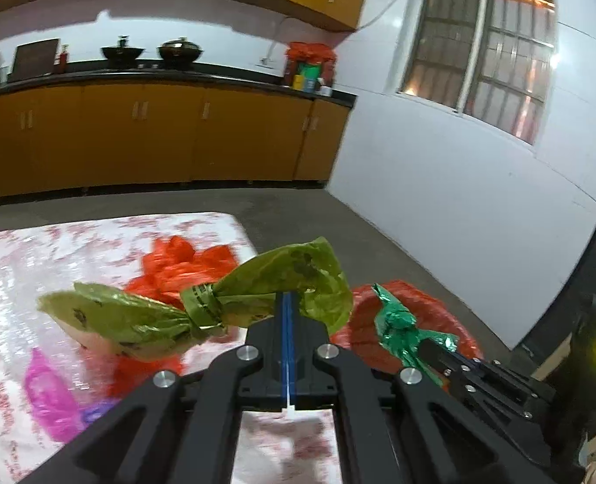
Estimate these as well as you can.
What's the range from the camera to the spot at (185, 95), in m? Roughly is fine. Return JSON. Answer: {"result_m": 1.3}
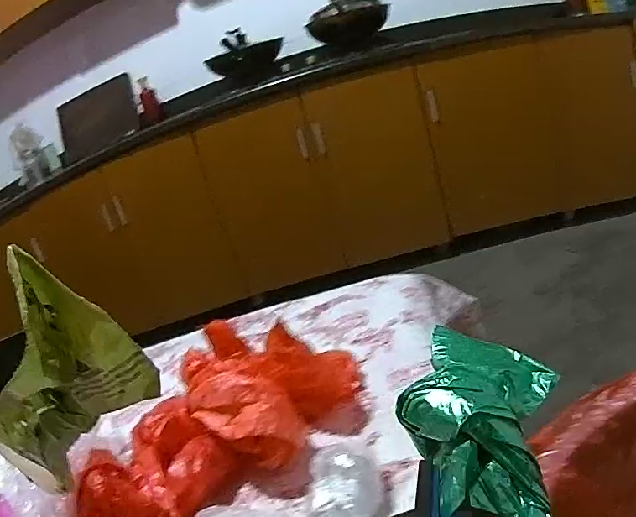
What's the range from the camera to the spot at (564, 199), in m? Roughly is fine. Return JSON. Answer: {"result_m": 1.7}
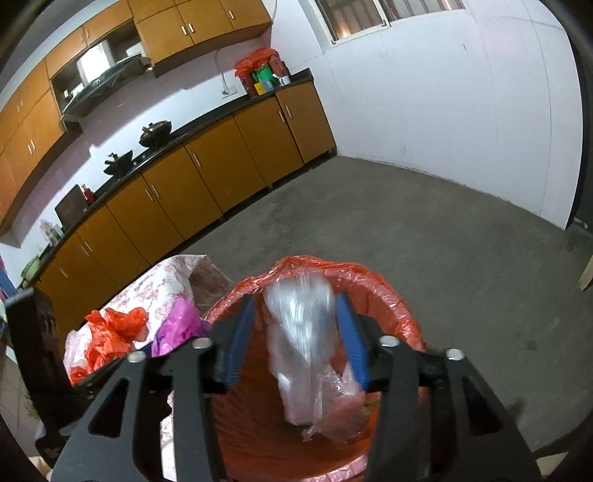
What's the range from the camera to the spot at (410, 148), in m? Roughly is fine. Return JSON. Answer: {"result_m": 1.3}
